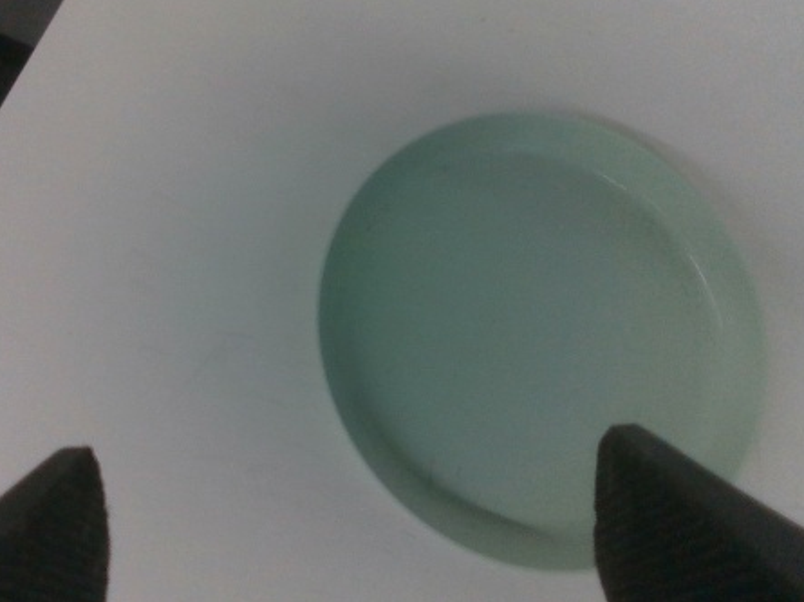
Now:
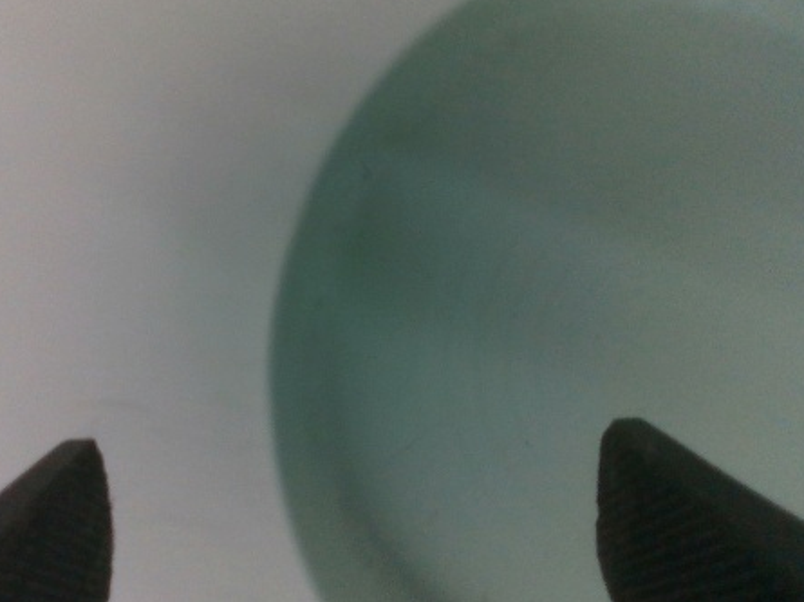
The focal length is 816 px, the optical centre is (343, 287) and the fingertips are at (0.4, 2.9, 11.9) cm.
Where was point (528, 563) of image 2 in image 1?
[462, 442]
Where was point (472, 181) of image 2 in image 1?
[430, 231]
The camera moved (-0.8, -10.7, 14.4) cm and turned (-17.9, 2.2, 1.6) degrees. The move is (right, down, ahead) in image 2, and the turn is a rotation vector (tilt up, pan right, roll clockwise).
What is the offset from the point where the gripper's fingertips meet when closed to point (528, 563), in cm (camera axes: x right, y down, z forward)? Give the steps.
In image 1: (462, 442)
Lens distortion: small
Without the rotation = (462, 442) rotated by (17.9, -2.2, -1.6) degrees = (430, 182)
Parallax in y = 182 - 563 = -381 px
Pixels from centre = 182 - 287 = -105 px
Depth = (focal length * move down - pixels from centre * move ahead) / parallax = (816 * (-10.7) - (-105) * 14.4) / (-381) = (-8731.2 - (-1512)) / (-381) = -7219.2 / (-381) = 18.9 cm
Right of the camera = (x - centre x) * depth / focal length = (528 - 343) * 18.9 / 816 = 4.3 cm
Down from the camera = (y - centre y) * depth / focal length = (563 - 287) * 18.9 / 816 = 6.4 cm
From the fingertips = (right, down, depth) - fingertips = (4.3, 6.4, 18.9) - (0.4, 2.9, 11.9) = (3.9, 3.5, 7.0) cm
Would closing now pinch that exact spot? no
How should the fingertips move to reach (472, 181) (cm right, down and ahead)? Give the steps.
In image 1: (430, 231)
Lens distortion: small
Without the rotation = (430, 231) rotated by (17.9, -2.2, -1.6) degrees = (398, -41)
Parallax in y = -41 - 181 = -222 px
Pixels from centre = -41 - 287 = -328 px
Depth = (focal length * move down - pixels from centre * move ahead) / parallax = (816 * (-10.7) - (-328) * 14.4) / (-222) = (-8731.2 - (-4723.2)) / (-222) = -4008 / (-222) = 18.1 cm
Right of the camera = (x - centre x) * depth / focal length = (472 - 343) * 18.1 / 816 = 2.9 cm
Down from the camera = (y - centre y) * depth / focal length = (181 - 287) * 18.1 / 816 = -2.4 cm
From the fingertips = (right, down, depth) - fingertips = (2.9, -2.4, 18.1) - (0.4, 2.9, 11.9) = (2.5, -5.3, 6.2) cm
Would closing now pinch that exact spot? no
